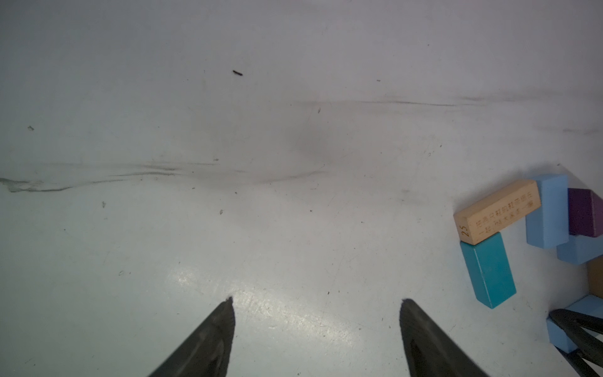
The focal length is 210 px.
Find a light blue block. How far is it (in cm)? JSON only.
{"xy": [547, 221], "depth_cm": 18.8}
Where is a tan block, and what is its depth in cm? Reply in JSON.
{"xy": [499, 210], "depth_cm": 17.9}
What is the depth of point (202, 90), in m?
0.14
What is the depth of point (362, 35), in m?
0.16
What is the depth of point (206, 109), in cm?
14.3
